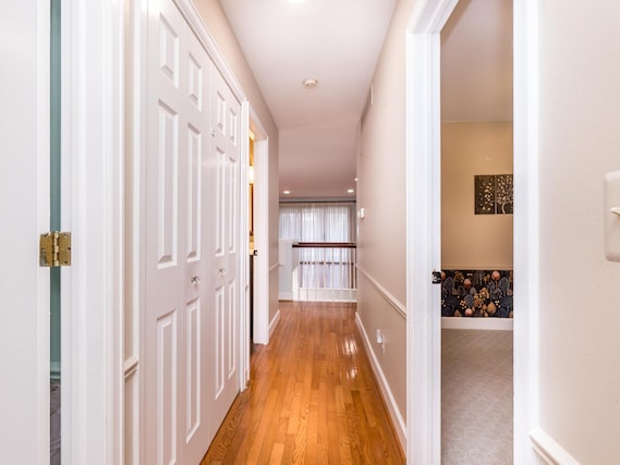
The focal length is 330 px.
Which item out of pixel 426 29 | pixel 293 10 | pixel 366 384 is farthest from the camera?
pixel 366 384

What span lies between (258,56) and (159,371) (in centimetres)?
229

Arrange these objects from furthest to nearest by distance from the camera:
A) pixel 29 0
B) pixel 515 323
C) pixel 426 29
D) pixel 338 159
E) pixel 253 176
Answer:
pixel 338 159 → pixel 253 176 → pixel 426 29 → pixel 29 0 → pixel 515 323

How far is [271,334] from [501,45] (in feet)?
10.9

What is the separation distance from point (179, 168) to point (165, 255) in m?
0.38

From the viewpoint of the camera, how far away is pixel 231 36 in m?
2.18

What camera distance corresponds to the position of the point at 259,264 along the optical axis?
342cm

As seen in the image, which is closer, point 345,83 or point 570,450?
point 570,450

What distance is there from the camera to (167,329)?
1297mm

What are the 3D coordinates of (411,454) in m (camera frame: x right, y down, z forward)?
(0.46, 1.02, 1.52)

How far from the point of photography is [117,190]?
93cm

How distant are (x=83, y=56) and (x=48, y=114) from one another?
0.18 m

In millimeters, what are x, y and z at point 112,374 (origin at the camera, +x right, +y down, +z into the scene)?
(-549, 393, 904)

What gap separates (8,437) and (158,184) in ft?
2.77

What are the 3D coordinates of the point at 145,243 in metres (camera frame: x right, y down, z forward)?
(-0.57, 0.04, 1.13)

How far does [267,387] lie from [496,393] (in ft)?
5.38

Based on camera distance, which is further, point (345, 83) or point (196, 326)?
point (345, 83)

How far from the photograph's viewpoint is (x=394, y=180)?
199cm

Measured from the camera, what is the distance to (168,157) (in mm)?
1293

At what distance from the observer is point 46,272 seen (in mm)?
866

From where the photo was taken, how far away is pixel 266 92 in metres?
3.12

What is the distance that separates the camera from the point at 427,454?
4.87 ft

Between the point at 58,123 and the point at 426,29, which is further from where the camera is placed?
the point at 426,29
